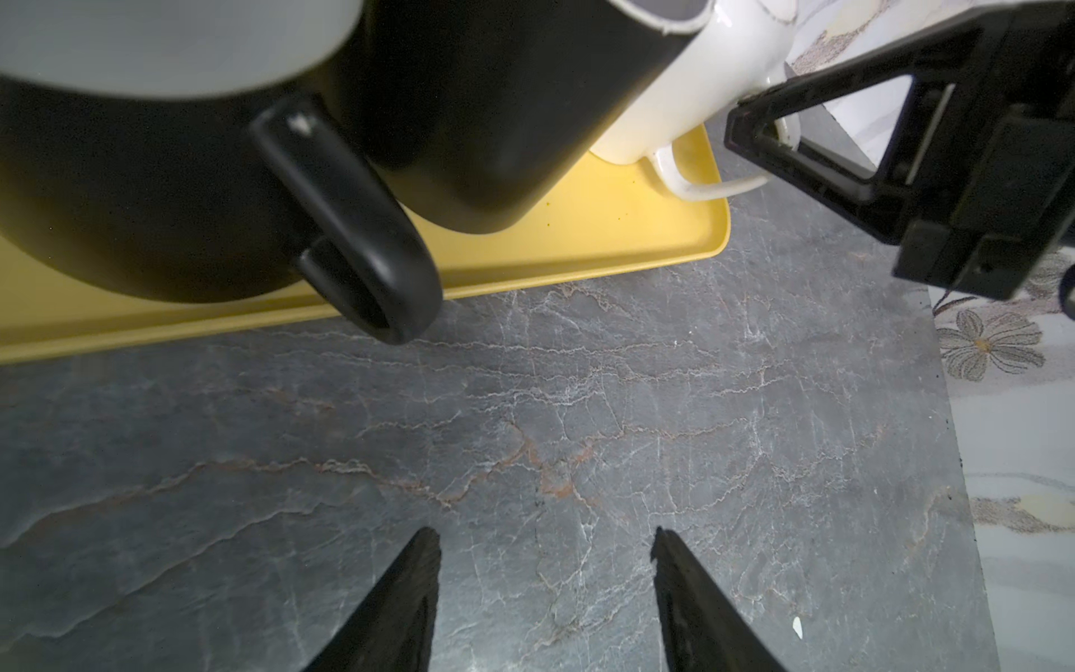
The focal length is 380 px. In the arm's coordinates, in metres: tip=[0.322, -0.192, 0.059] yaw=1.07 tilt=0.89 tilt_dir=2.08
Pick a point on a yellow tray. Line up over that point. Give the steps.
Yellow tray: pixel (606, 225)
Where the gripper would land: (468, 514)
Gap right in the image ≈ 0.068 m
Gap up in the image ≈ 0.125 m
Image right, in the arm's axes = (cos(yaw), sin(yaw)) = (cos(1.07), sin(1.07)) = (0.480, 0.877)
Image up, in the arm's axes = (-sin(yaw), cos(yaw)) = (-0.877, 0.480)
Move = gap right · image right + gap up · image up = 0.068 · (0.480, 0.877) + 0.125 · (-0.877, 0.480) = (-0.077, 0.120) m
Target = tip + move = (0.322, -0.192) + (-0.077, 0.120) = (0.245, -0.072) m
Length of the move = √((-0.077)² + 0.120²) = 0.143 m
Lined up to begin with (within 0.02 m)? 0.143 ≥ 0.02, so no
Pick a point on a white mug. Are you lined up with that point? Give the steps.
White mug: pixel (729, 64)
Where the gripper would land: (468, 514)
Gap right in the image ≈ 0.065 m
Gap up in the image ≈ 0.153 m
Image right, in the arm's axes = (cos(yaw), sin(yaw)) = (cos(1.07), sin(1.07)) = (0.480, 0.877)
Image up, in the arm's axes = (-sin(yaw), cos(yaw)) = (-0.877, 0.480)
Move = gap right · image right + gap up · image up = 0.065 · (0.480, 0.877) + 0.153 · (-0.877, 0.480) = (-0.103, 0.130) m
Target = tip + move = (0.322, -0.192) + (-0.103, 0.130) = (0.219, -0.062) m
Length of the move = √((-0.103)² + 0.130²) = 0.166 m
Lined up (within 0.02 m)? 0.166 ≥ 0.02, so no
